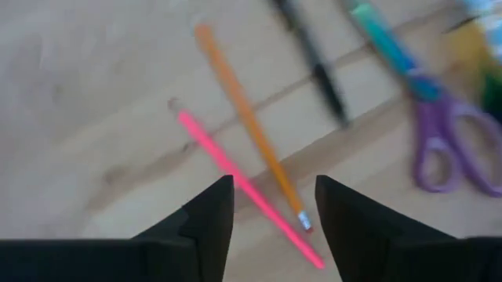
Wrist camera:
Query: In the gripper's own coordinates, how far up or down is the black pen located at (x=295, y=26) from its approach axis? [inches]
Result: up 2.9in
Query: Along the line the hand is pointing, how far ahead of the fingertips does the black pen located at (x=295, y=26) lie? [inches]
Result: 4.4in
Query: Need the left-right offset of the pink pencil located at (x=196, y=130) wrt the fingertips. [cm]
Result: left 5.2cm
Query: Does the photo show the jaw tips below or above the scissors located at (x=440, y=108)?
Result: below
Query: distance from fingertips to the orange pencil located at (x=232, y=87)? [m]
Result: 0.103m
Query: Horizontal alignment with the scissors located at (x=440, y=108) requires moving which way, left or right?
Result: right
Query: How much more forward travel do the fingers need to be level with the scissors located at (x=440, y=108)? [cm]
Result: 9.2cm
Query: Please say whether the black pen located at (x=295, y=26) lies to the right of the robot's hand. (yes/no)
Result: yes
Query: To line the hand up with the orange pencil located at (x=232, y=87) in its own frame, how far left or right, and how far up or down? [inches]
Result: left 1.0in, up 1.2in
